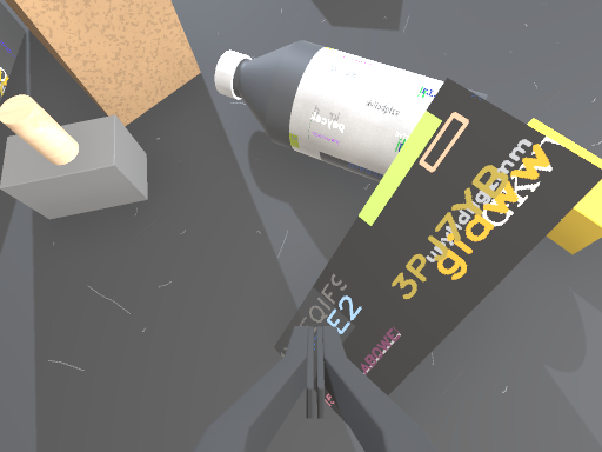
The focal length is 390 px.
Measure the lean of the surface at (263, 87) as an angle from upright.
~40°.
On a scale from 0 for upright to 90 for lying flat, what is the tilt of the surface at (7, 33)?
~0°.
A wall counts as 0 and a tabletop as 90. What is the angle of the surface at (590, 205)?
~90°.
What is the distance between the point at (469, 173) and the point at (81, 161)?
~9 in.
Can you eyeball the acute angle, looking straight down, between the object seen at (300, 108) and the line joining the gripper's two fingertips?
~26°.
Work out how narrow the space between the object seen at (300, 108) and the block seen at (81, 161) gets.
~3 in.
